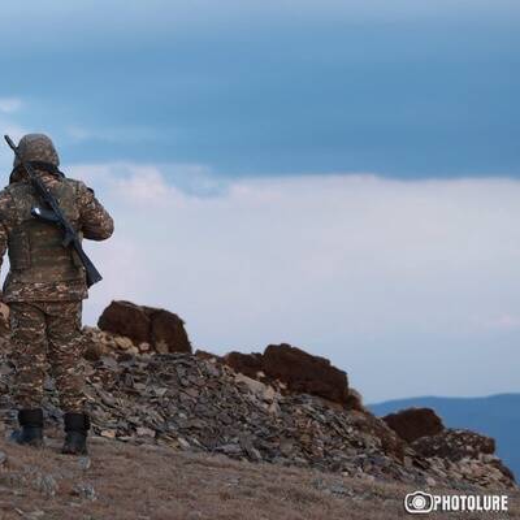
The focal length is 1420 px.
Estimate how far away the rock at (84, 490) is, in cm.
1244.9
